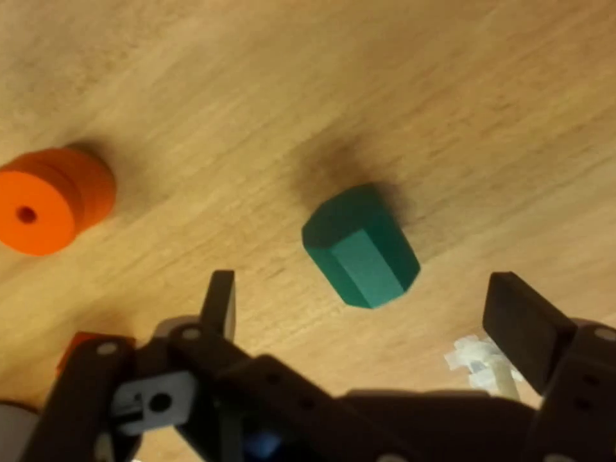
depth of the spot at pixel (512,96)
199 millimeters
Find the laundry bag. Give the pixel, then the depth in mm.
I don't see any laundry bag in this image.
